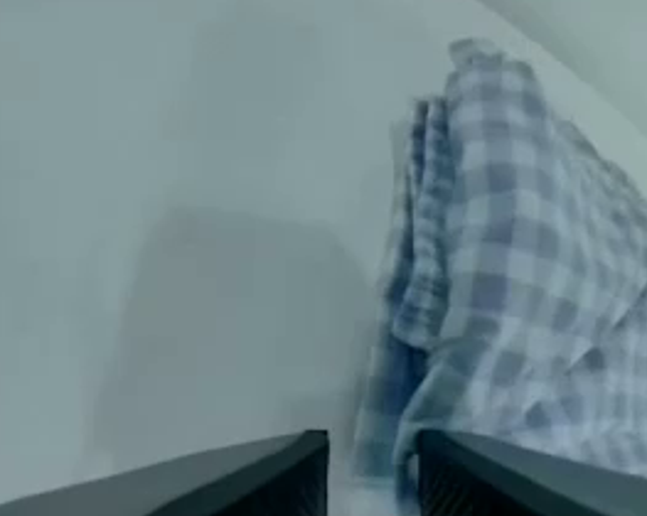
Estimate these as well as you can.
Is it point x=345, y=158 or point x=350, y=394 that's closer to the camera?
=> Looks like point x=350, y=394.
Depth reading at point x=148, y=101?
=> The depth is 15.8 centimetres.
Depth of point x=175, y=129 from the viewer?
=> I'd say 15.8 centimetres.
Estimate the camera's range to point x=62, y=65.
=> That's 14.8 centimetres.
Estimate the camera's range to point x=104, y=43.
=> 16.0 centimetres from the camera.
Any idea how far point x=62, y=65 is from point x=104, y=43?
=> ~2.4 centimetres
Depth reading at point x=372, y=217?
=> Its depth is about 17.9 centimetres.
